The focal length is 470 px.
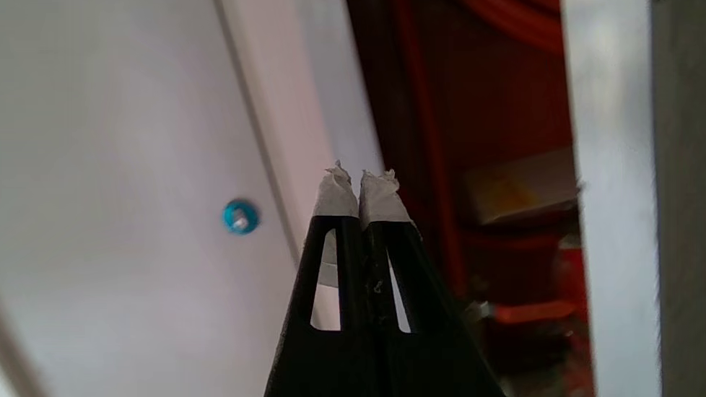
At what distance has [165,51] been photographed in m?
0.572

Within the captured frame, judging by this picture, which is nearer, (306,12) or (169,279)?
(306,12)

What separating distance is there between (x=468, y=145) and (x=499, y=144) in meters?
0.034

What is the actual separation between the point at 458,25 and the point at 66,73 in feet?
1.622

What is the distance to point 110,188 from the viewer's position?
2.067 ft

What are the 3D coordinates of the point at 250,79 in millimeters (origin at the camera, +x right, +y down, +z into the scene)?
(-129, -150, 574)

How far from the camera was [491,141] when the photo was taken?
53.4 cm

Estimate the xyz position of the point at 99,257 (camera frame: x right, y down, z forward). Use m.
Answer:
(-0.378, 0.087, 0.662)

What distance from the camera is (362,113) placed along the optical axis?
35.8 cm

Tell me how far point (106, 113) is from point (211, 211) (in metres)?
0.191

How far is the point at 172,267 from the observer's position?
0.663m

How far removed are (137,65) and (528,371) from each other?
2.011ft

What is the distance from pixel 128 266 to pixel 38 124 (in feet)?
0.766

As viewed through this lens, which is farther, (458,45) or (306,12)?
(458,45)

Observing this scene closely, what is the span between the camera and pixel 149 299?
67.8 centimetres

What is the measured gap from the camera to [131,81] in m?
0.584

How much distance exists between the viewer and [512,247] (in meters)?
0.559

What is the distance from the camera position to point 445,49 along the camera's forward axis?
50.3 cm

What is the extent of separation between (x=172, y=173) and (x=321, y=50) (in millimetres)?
365

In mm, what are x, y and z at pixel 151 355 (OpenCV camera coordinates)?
(-317, 247, 704)
